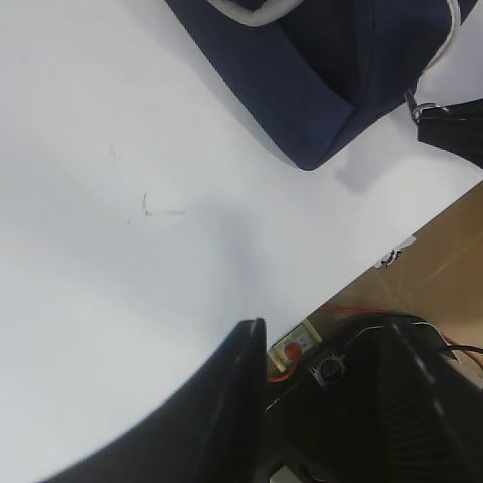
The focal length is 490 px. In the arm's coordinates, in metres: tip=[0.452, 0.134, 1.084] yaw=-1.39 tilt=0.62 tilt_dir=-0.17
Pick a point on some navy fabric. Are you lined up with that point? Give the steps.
Navy fabric: pixel (319, 72)
Spot straight below the gripper: (235, 336)
Offset right in the picture ~ 0.040 m
Offset up in the picture ~ 0.175 m
Picture right, in the arm's axes = (cos(yaw), sin(yaw)) = (cos(-1.39), sin(-1.39)) = (0.180, -0.984)
Picture up, in the arm's axes = (-sin(yaw), cos(yaw)) = (0.984, 0.180)
Move = offset right * picture right + offset up * picture up = 0.040 * (0.180, -0.984) + 0.175 * (0.984, 0.180) = (0.179, -0.008) m
Goal = tip + move = (0.452, 0.134) + (0.179, -0.008) = (0.631, 0.126) m
Length of the move = sqrt(0.179**2 + (-0.008)**2) = 0.179 m
Lined up (within 0.02 m)? 0.179 >= 0.02, so no
